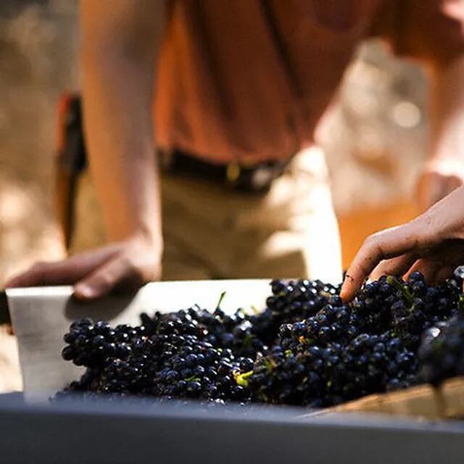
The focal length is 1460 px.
The distance from the camera to the khaki pants is one hundred ninety-nine centimetres.
Of the spot at pixel (407,298) and the spot at pixel (177,231), the one in front from the camera's view is the spot at pixel (407,298).
By my estimate, the spot at pixel (197,367) is one hundred fifteen centimetres from the camera.
The estimated depth of the spot at pixel (182,32) from the camera is one hundred eighty-three centimetres.
The Euclidean distance from the spot at pixel (407,298) to the khaki pants at pixel (238,225) measures ninety centimetres.
